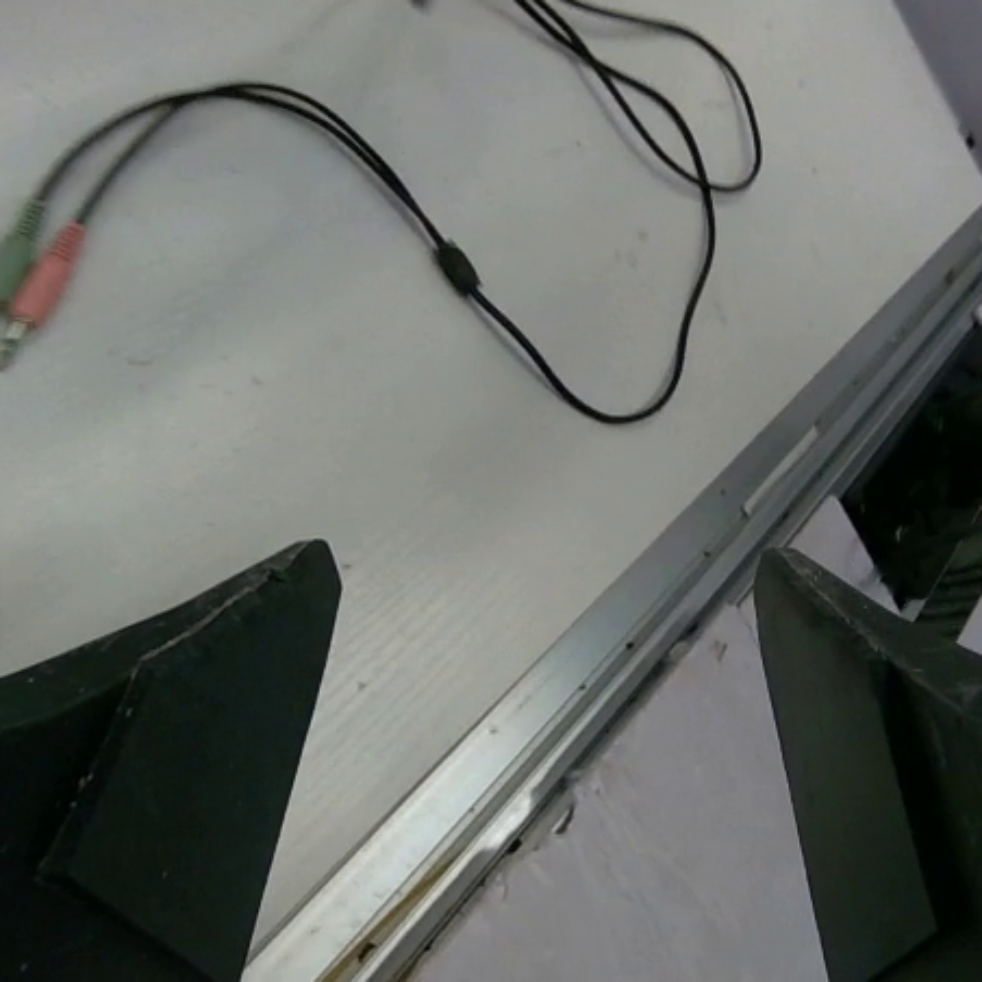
Query: If the metal rail at (765, 485) were stacked directly on top of the green plug at (9, 263), which way would the metal rail at (765, 485) have to shift sideways in the image: left or right?
Result: left
Query: Which direction in the picture, right or left, would the metal rail at (765, 485) travel if it were pushed directly toward the gripper?
Result: left
Query: Would it be correct to say the green plug at (9, 263) sits farther from the lens than the metal rail at (765, 485)?
Result: no
